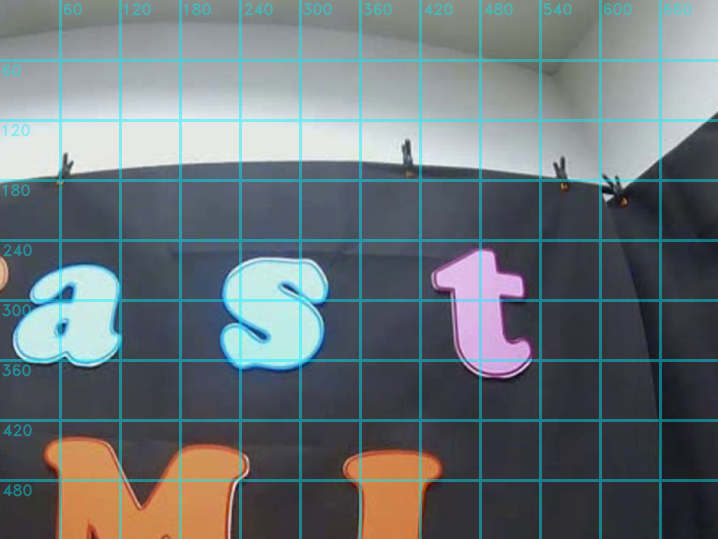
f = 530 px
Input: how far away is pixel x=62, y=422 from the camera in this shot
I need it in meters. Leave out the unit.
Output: 0.83
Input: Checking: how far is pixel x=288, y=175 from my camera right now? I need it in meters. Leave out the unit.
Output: 1.21
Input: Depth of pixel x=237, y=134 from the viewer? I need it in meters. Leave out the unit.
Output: 2.10
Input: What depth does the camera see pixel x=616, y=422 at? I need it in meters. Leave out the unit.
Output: 0.94
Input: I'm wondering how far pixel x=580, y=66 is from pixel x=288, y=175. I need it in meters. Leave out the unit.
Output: 2.31
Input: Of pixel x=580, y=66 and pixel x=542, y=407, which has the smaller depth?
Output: pixel x=542, y=407
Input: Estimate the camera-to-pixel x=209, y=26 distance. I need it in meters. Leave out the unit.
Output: 2.56
